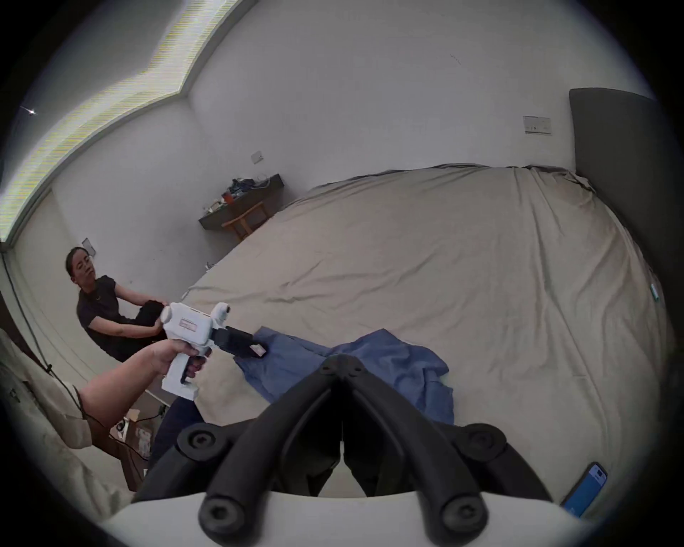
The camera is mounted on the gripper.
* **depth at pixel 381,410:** 6.2 cm.
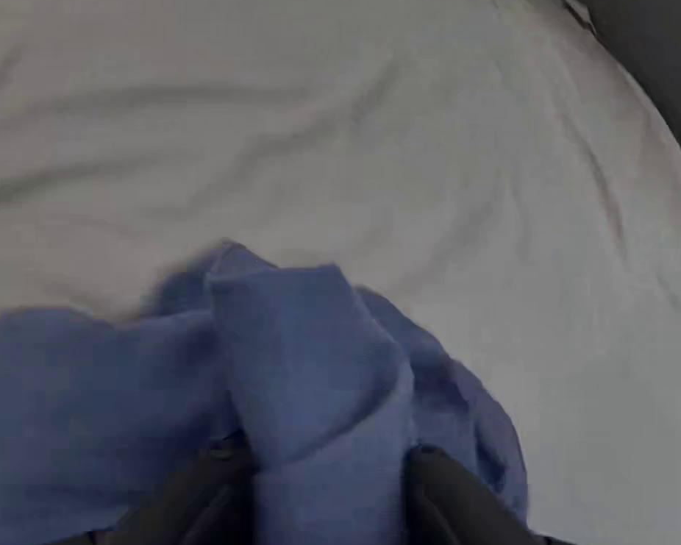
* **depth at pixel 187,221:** 21.8 cm.
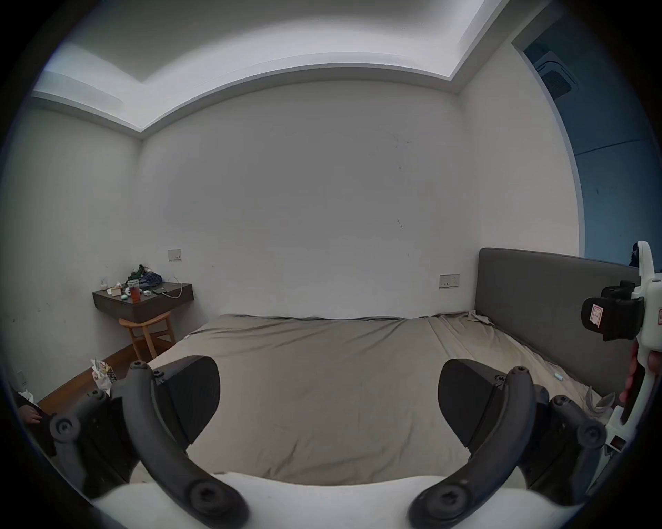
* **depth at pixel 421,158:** 114.8 cm.
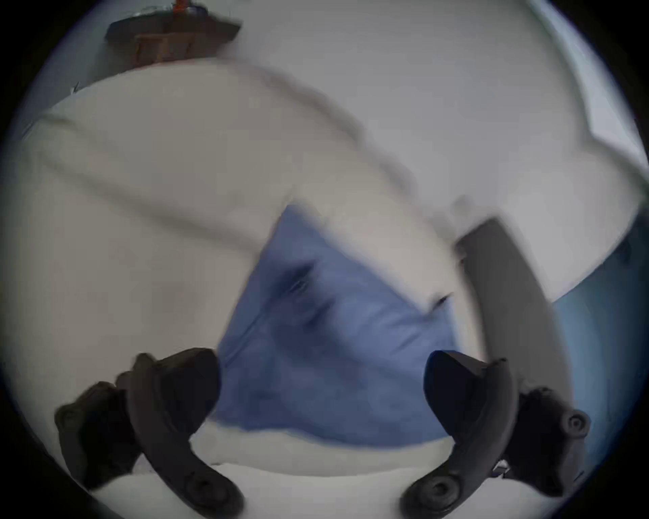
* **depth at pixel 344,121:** 96.6 cm.
